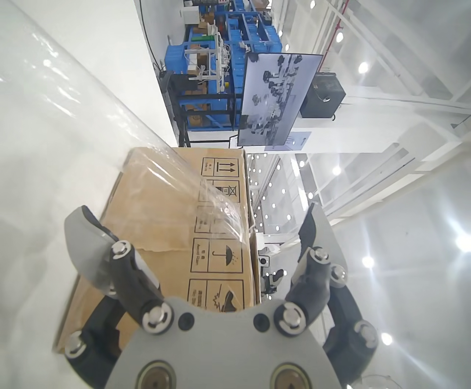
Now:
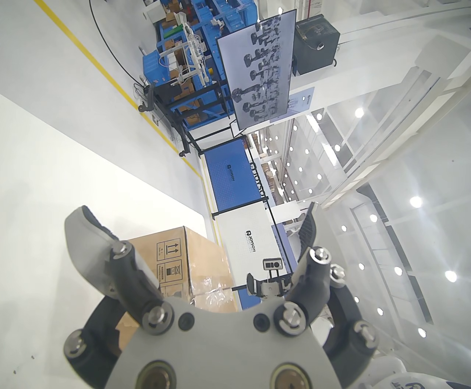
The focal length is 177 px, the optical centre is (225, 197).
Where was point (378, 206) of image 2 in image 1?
hidden
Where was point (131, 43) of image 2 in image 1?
[162, 27]
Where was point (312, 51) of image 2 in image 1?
[319, 101]
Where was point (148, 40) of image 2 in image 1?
[176, 35]
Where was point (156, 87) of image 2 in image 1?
[175, 75]
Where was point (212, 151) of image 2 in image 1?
hidden
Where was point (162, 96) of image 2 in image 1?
[176, 85]
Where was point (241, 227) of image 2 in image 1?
hidden
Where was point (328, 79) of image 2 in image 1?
[325, 129]
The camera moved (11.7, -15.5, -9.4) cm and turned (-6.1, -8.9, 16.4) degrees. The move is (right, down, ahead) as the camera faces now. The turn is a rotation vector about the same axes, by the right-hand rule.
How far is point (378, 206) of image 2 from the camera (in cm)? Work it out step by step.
Same point in image 1: hidden, so can't triangulate
Estimated depth ≈ 473.3 cm
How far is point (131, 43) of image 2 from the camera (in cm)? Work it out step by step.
Same point in image 1: (162, 27)
Lens distortion: too large to triangulate
Estimated depth ≈ 227.8 cm
